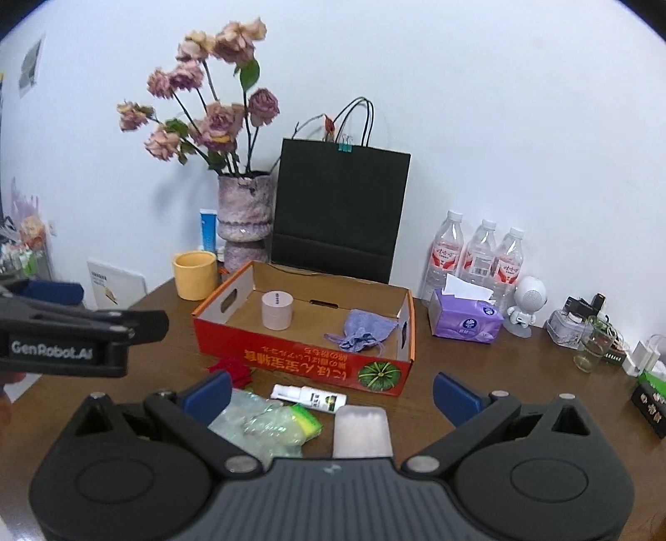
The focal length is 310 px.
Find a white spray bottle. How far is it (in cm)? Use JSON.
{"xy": [308, 398], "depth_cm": 38.5}
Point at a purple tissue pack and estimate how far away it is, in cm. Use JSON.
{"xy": [464, 323], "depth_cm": 56.0}
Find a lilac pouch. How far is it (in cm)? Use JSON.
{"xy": [362, 331], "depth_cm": 52.6}
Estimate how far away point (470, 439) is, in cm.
6.4
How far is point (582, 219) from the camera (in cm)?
53.0
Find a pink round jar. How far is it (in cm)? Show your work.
Location: (277, 310)
Edge pixels: (277, 291), (277, 330)
Size in the image = 330 − 291 = 39 px
Real size ≈ 7.1 cm
Distance = focal length × real size ÷ size in the image = 310 × 7.1 ÷ 39 = 56.4 cm
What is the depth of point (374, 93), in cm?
55.1
